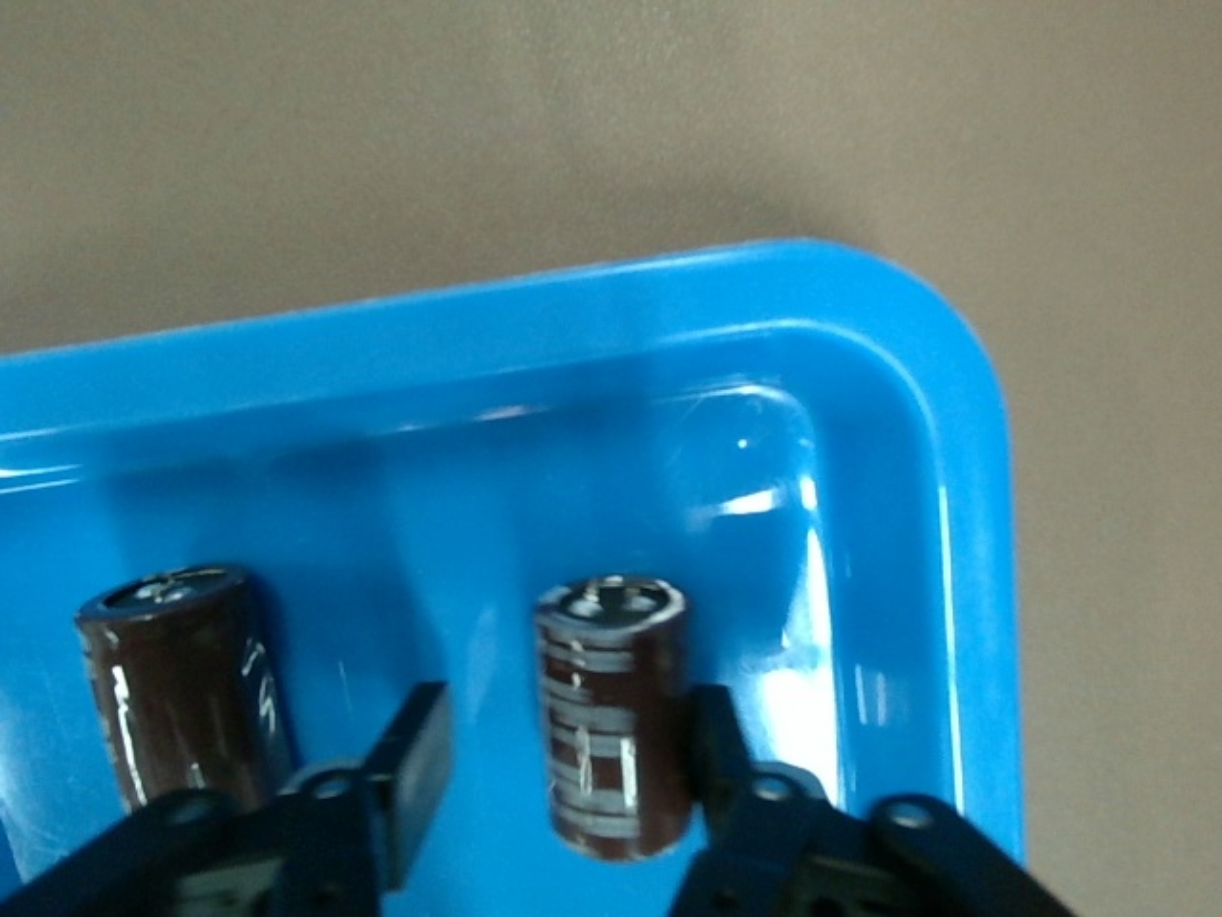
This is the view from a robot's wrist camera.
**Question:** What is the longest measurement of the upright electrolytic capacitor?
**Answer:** Approximately 5.3 centimetres.

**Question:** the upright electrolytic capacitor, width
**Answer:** Approximately 2.7 centimetres.

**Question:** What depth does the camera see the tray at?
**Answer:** Approximately 11.5 centimetres.

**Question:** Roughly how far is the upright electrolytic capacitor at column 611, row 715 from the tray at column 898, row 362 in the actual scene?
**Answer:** Approximately 7.7 centimetres.

